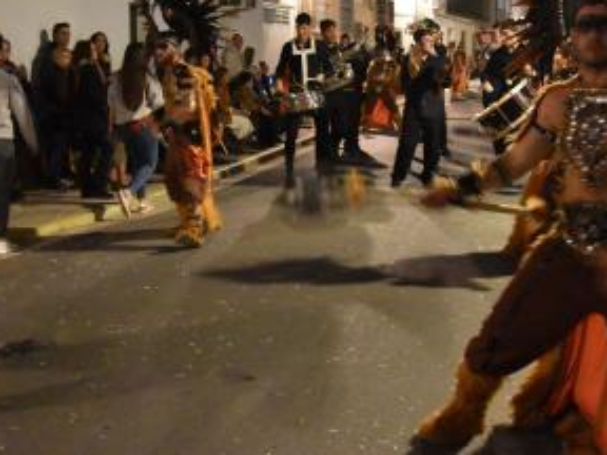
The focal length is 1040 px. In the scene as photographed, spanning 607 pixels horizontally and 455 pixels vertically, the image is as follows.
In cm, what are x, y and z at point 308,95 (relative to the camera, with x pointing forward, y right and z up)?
(1268, 6, 162)

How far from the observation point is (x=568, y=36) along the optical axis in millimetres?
4377

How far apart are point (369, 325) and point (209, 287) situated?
1.47 meters

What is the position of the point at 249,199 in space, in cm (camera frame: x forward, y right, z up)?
(1146, -59, 32)

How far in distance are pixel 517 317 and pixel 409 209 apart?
6605 millimetres

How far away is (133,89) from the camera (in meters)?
9.75

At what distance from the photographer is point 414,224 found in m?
9.61

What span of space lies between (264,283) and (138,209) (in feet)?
12.2

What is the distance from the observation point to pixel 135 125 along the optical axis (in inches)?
391

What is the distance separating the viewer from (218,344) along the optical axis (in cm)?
586

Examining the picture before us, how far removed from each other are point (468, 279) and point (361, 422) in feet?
9.85

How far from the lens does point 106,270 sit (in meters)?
7.88

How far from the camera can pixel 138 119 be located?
9919 millimetres

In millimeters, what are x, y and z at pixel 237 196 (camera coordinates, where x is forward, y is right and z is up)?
(11672, -748, 347)

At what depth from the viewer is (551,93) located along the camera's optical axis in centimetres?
407

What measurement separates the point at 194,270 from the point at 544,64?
317 centimetres

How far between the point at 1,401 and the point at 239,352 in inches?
51.4

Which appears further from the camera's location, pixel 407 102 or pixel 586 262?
pixel 407 102

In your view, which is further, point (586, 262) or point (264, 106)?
point (264, 106)

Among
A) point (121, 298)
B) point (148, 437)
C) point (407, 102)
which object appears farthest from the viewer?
point (407, 102)

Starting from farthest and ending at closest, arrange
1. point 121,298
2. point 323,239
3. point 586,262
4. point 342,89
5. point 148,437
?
1. point 342,89
2. point 323,239
3. point 121,298
4. point 148,437
5. point 586,262

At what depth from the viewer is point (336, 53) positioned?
44.0ft

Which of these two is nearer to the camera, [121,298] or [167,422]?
[167,422]
